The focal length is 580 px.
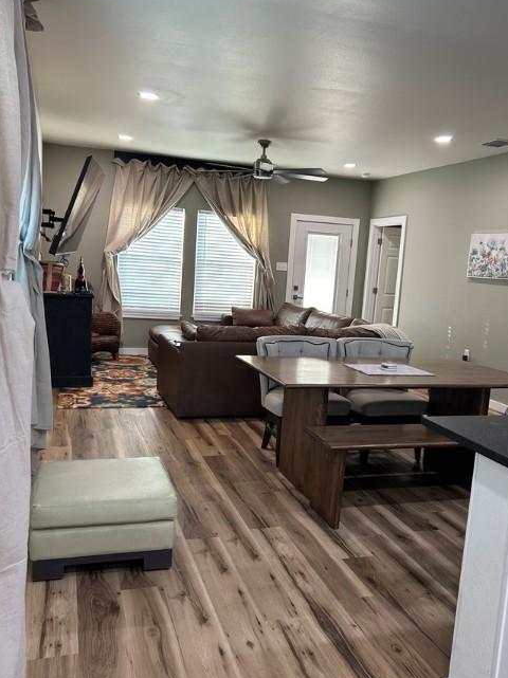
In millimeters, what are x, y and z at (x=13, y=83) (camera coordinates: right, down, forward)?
(-680, -725, 1659)

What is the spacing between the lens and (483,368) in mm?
4226

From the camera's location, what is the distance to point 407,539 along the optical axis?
9.80 ft

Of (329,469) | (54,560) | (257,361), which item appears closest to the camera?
(54,560)

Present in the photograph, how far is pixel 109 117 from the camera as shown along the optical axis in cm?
580

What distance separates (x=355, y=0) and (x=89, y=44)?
72.2 inches

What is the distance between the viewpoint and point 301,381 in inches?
124

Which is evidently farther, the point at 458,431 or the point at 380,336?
the point at 380,336

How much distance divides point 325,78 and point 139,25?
1.37m

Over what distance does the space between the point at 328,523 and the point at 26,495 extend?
5.89ft

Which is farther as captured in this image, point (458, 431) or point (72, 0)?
point (72, 0)

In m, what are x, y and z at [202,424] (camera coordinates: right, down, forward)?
(-0.43, 0.72, 4.84)

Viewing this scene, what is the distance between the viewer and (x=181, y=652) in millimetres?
2030

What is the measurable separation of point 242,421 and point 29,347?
3.39 metres

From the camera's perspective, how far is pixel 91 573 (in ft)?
8.27

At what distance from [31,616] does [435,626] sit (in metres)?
1.56

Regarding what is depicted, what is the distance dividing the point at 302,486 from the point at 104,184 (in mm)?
5696

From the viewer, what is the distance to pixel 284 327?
198 inches

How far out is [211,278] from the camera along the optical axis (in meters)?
8.38

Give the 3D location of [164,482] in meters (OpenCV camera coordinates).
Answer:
(-0.40, 0.65, 2.62)

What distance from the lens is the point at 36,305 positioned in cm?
314

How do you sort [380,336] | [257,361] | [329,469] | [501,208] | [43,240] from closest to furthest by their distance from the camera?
[329,469]
[257,361]
[380,336]
[501,208]
[43,240]

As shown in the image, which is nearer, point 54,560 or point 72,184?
point 54,560
